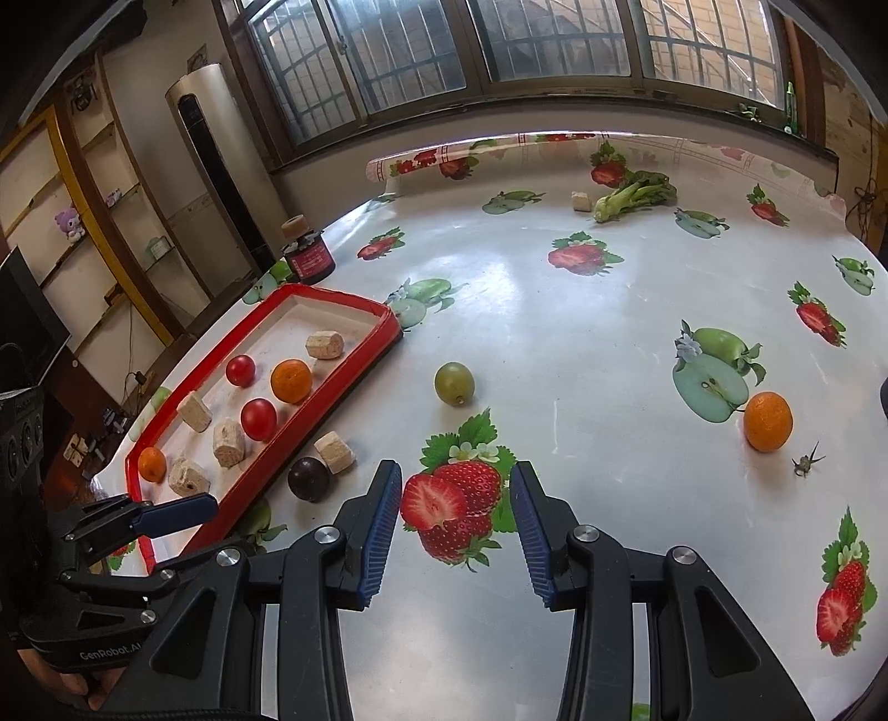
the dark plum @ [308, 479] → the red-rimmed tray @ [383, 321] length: 13.0 centimetres
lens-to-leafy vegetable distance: 33.9 centimetres
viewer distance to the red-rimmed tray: 25.6 centimetres
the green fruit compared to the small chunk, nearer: the green fruit
